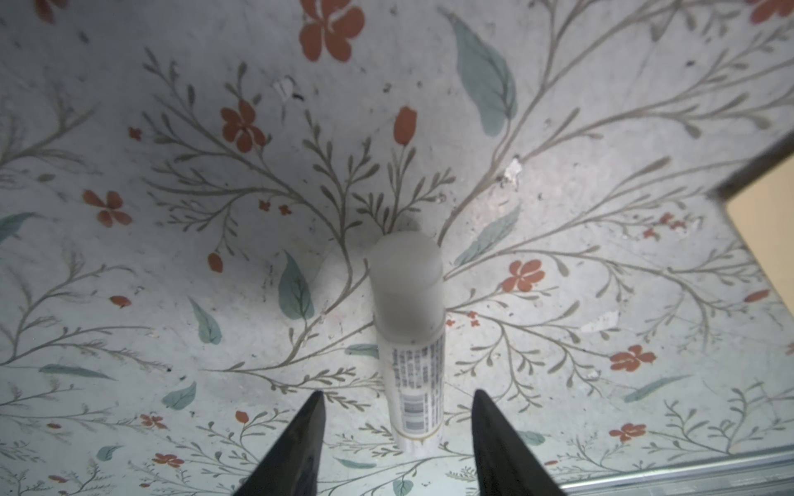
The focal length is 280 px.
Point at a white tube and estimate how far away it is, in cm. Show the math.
Position in the image: (408, 327)
Endpoints: (377, 345), (445, 340)
Size in pixels = sqrt((445 - 377)^2 + (345 - 340)^2) = 68 px
Real size: about 2.3 cm
Depth = focal length * real size / size in pixels = 280 * 2.3 / 68 = 9.5 cm
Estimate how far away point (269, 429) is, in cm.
16.4
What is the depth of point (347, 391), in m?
0.14
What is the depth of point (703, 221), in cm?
9.3
